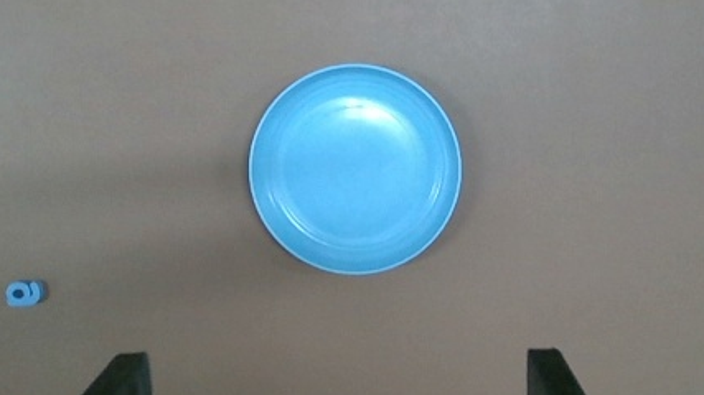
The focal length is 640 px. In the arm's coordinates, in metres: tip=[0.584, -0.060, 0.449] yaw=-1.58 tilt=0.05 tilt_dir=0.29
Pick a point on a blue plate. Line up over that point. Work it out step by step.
Blue plate: at (355, 170)
Going straight down, the gripper lands at: (373, 156)
Offset right in the picture ≈ -0.018 m
Offset up in the picture ≈ -0.013 m
Picture right, in the arm's axes = (cos(yaw), sin(yaw)) = (cos(-1.58), sin(-1.58)) = (-0.009, -1.000)
Picture up, in the arm's axes = (-sin(yaw), cos(yaw)) = (1.000, -0.009)
Move = offset right × picture right + offset up × picture up = -0.018 × (-0.009, -1.000) + (-0.013) × (1.000, -0.009) = (-0.013, 0.018) m
Target = tip + move = (0.584, -0.060) + (-0.013, 0.018) = (0.571, -0.042) m
Length of the move = √((-0.013)² + 0.018²) = 0.022 m
Lined up already (within 0.02 m)? 0.022 ≥ 0.02, so no
